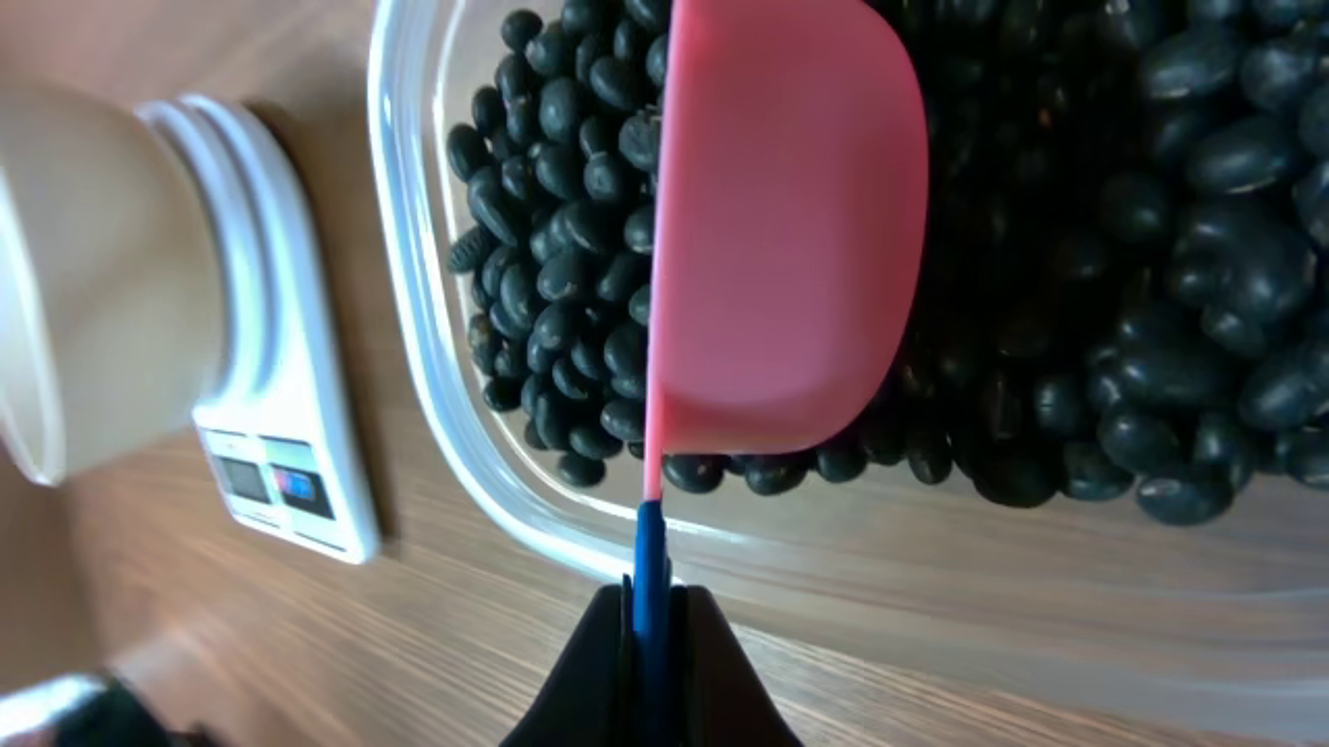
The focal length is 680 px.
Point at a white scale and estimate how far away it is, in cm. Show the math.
Location: (275, 418)
Opposite edges: (206, 97), (301, 544)
Size in pixels = sqrt((301 - 206)**2 + (544 - 97)**2) = 457 px
Actual size ~ 21.4 cm
Depth = focal length * actual size / size in pixels = 680 * 21.4 / 457 = 31.8 cm
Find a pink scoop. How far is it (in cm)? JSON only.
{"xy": [792, 204], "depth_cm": 8.9}
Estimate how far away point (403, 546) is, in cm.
30.8
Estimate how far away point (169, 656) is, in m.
0.658
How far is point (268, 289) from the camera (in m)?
0.282
